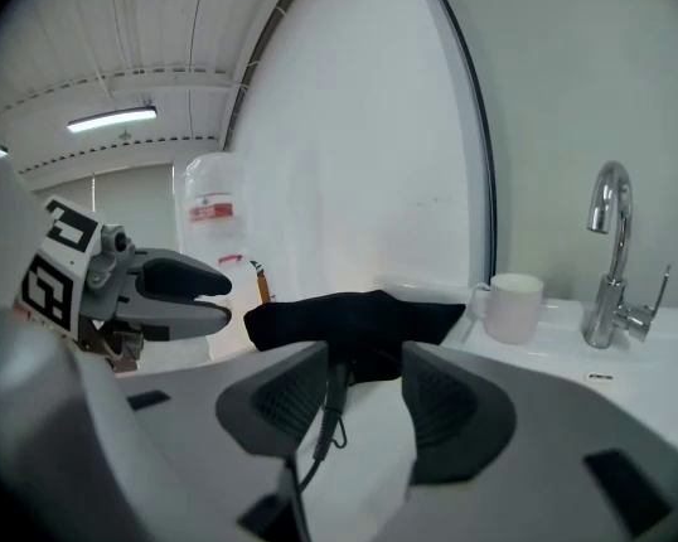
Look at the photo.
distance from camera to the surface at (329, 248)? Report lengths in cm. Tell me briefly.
The surface at (329, 248) is at a depth of 73.9 cm.
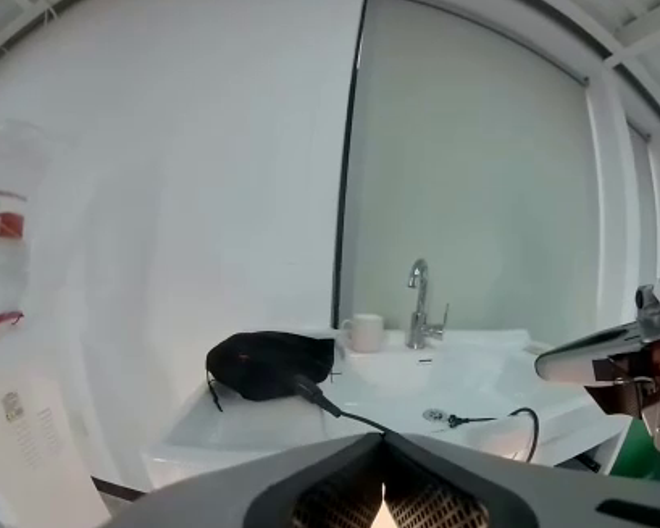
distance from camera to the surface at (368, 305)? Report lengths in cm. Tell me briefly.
The surface at (368, 305) is at a depth of 84.2 cm.
